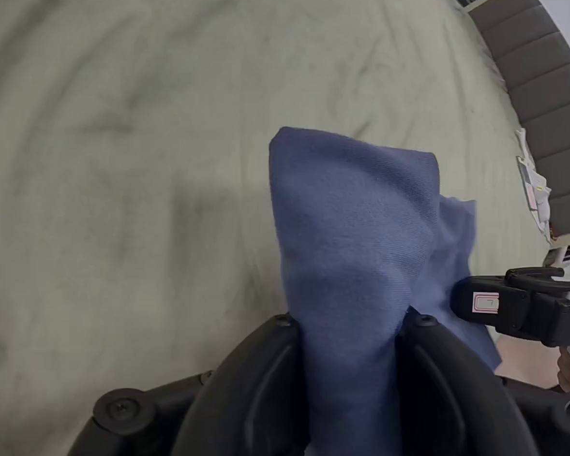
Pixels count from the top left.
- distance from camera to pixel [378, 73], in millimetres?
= 229
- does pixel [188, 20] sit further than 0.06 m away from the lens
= yes
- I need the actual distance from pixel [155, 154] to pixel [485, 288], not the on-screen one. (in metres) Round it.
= 0.23
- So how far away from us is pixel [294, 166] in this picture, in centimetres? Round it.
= 9
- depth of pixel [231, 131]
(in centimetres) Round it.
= 14
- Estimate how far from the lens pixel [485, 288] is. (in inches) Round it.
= 7
